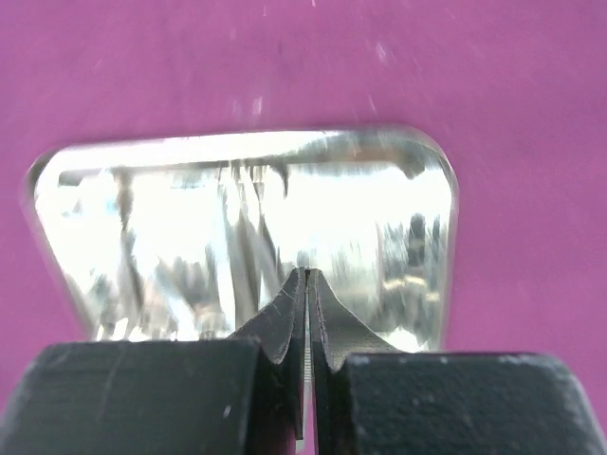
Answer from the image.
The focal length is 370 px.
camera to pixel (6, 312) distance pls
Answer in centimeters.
28.6 cm.
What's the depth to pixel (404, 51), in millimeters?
178 mm.
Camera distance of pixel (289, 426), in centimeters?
6.5 cm.
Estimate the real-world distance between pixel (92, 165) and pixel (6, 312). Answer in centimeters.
16.0 cm.
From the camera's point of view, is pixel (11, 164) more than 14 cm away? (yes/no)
Yes.
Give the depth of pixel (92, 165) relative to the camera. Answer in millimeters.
221 mm.
